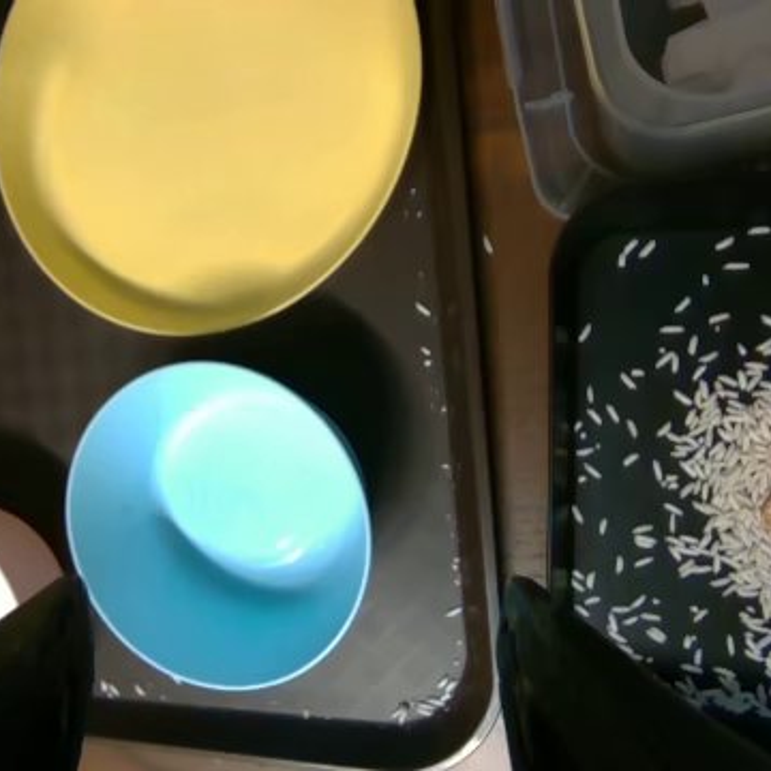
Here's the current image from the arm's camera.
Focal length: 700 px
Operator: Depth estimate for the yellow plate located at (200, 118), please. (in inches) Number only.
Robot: 11.1
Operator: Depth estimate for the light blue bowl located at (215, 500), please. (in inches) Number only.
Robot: 11.6
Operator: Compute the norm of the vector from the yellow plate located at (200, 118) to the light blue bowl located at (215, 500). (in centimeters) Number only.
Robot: 15.8
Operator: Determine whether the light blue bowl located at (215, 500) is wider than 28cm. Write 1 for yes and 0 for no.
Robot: 0
